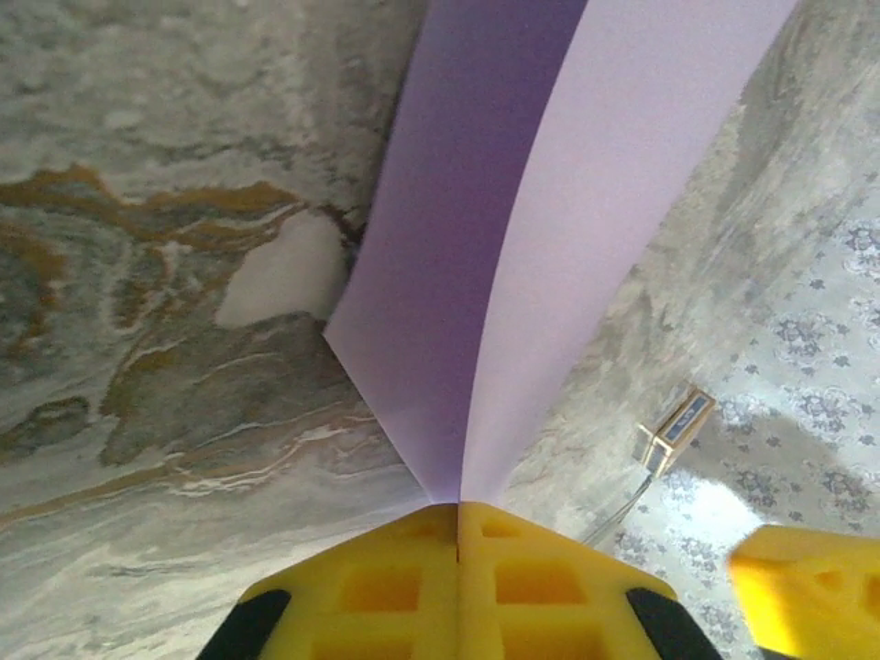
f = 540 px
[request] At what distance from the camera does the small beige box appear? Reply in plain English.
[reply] The estimated depth of the small beige box from the camera is 46.1 cm.
